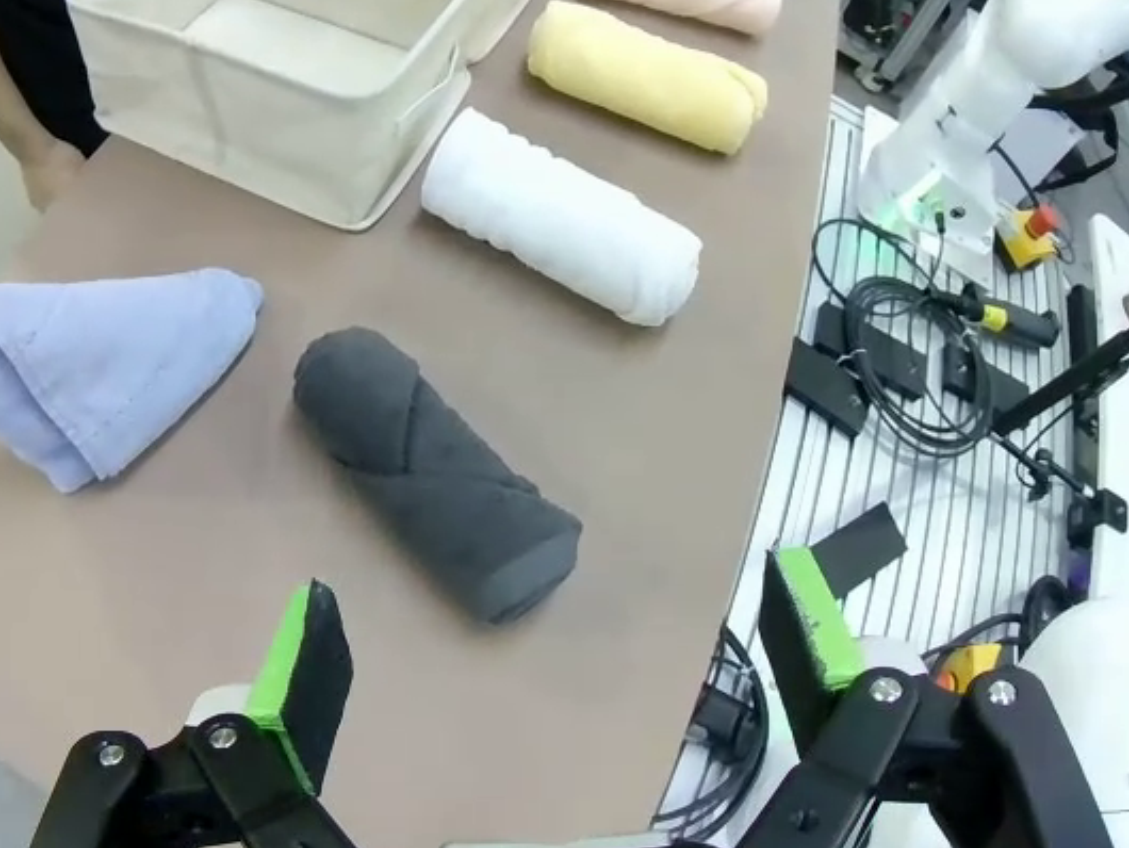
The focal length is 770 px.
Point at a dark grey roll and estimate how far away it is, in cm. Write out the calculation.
Location: (433, 471)
Opposite edges: (306, 349), (550, 594)
Apparent size = √((550 − 306)² + (594 − 349)²) = 346 px
Actual size ≈ 20.8 cm
Depth = focal length × actual size / apparent size = 770 × 20.8 / 346 = 46.3 cm
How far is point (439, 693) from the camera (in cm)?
45.0
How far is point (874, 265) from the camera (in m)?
0.87
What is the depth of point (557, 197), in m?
0.54
